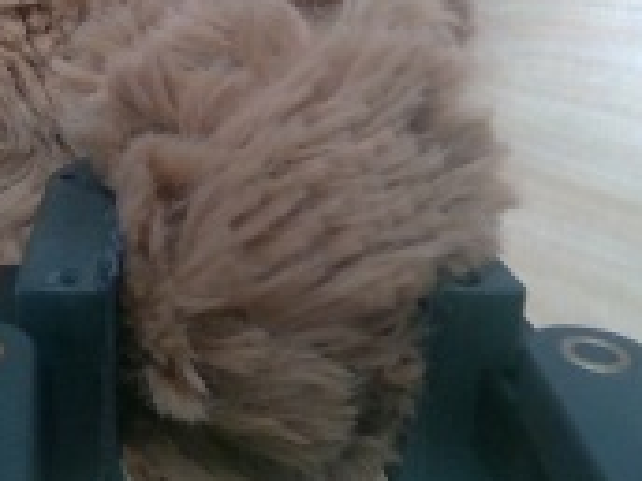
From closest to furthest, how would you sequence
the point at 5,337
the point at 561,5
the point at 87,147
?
1. the point at 5,337
2. the point at 87,147
3. the point at 561,5

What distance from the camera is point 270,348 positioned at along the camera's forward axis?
0.084 metres

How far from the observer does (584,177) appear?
20.4 centimetres

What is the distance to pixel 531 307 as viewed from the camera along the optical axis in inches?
7.29

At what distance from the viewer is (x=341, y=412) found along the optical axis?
87 millimetres

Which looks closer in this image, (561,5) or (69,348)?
(69,348)

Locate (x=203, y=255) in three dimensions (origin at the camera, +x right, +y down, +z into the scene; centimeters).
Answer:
(-1.2, 0.2, 8.4)

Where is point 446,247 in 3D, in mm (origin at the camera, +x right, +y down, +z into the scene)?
(12, 1, 88)

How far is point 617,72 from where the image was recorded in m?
0.222

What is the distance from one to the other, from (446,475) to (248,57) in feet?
0.161

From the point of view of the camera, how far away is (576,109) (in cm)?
21.5

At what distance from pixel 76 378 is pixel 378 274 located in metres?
0.032

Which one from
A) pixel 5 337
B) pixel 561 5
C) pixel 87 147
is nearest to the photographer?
pixel 5 337

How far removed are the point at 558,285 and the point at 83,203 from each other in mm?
127

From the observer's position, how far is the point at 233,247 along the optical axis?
0.084 metres

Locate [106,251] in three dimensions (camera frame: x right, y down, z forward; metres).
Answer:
(-0.021, 0.001, 0.079)

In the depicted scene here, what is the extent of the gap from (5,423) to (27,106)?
2.02 inches

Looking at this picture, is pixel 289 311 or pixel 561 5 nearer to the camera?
pixel 289 311

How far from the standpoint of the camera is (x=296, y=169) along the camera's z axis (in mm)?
87

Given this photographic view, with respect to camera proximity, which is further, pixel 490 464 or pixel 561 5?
pixel 561 5

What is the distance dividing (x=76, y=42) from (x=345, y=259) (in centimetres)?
4.4

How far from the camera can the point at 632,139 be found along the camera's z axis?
210 mm

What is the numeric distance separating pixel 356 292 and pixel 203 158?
0.84 inches
